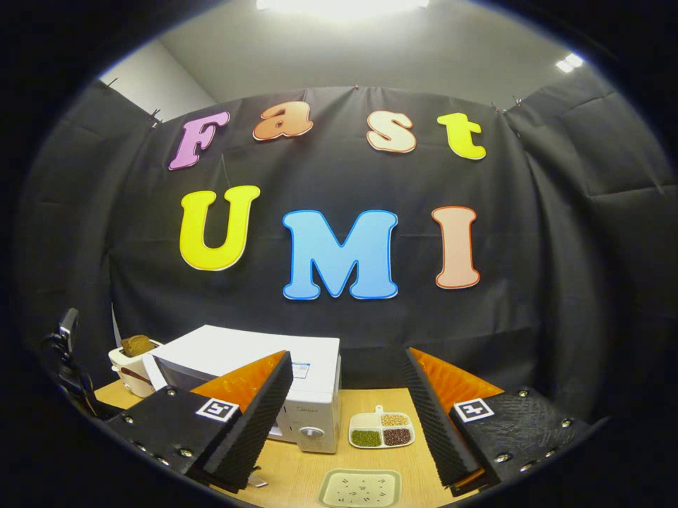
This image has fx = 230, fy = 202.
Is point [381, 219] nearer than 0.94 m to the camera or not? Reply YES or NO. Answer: YES
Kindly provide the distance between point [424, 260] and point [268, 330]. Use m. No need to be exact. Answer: ~0.53 m
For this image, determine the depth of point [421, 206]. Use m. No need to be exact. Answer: Depth: 0.66 m.
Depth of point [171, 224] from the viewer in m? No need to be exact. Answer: Depth: 0.65 m.
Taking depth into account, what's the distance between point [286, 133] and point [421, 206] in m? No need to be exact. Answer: Roughly 0.54 m in a straight line.
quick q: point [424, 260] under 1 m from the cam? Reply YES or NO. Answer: YES
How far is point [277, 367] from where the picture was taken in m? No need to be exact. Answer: I'd estimate 0.12 m.
